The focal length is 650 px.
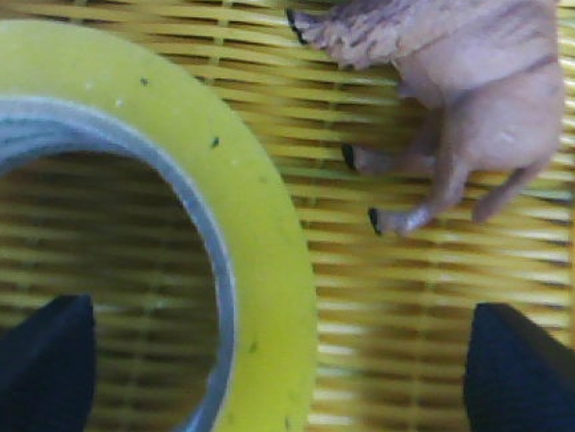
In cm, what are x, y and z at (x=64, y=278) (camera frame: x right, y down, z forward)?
(-5.7, 1.6, 16.9)

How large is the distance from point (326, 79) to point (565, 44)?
0.064 meters

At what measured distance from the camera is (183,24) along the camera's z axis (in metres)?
0.172

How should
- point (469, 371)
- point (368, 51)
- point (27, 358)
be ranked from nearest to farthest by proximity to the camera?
point (27, 358)
point (469, 371)
point (368, 51)

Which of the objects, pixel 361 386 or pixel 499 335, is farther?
pixel 361 386

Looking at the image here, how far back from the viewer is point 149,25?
0.563 ft

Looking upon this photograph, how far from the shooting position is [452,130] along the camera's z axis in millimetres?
154

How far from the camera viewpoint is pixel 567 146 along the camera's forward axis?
0.565ft

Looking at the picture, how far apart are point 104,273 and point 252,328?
0.060 m

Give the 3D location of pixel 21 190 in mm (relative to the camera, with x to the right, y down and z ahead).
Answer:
(-69, -7, 169)

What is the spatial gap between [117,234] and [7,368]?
8.5 centimetres

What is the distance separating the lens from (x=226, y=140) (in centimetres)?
12.8

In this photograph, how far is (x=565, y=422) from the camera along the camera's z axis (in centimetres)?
8.5

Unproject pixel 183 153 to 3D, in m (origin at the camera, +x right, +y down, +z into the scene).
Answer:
(-0.020, -0.012, 0.127)

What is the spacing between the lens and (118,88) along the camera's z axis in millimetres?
128

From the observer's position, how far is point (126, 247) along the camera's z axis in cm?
17.0

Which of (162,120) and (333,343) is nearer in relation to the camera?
(162,120)

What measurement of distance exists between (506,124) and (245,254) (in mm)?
69

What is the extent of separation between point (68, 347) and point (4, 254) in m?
0.079

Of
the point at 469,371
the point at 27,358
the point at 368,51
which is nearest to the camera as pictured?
the point at 27,358

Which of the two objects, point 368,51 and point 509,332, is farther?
point 368,51

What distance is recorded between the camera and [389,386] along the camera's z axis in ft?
0.557

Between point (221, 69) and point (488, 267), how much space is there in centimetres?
8.7
